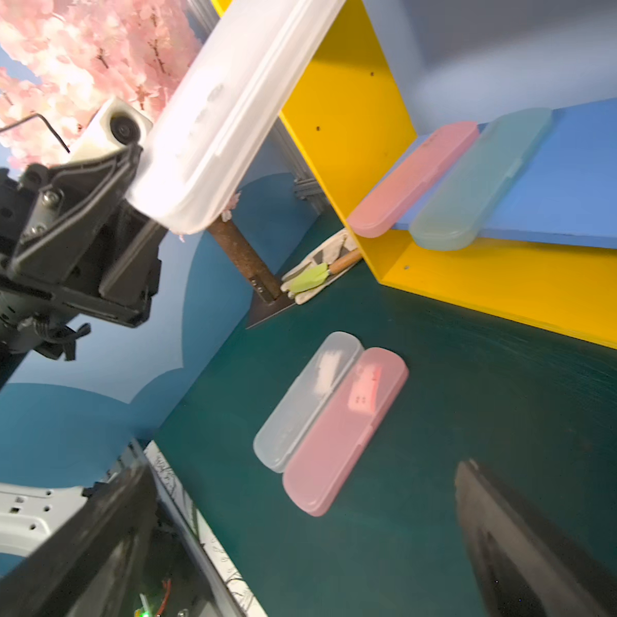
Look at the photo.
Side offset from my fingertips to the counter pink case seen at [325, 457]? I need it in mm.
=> Around 29 mm to the right.
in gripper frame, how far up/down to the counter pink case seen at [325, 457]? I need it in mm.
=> The up/down move of the end effector in its own frame that lines it up with the counter pink case seen at [325, 457] is 284 mm down.
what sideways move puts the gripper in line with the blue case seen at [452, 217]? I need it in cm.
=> 15.8 cm to the right to line up with the blue case seen at [452, 217].
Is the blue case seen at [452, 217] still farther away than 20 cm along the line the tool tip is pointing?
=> Yep
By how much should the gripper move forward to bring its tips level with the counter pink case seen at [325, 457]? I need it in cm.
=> 24.1 cm.
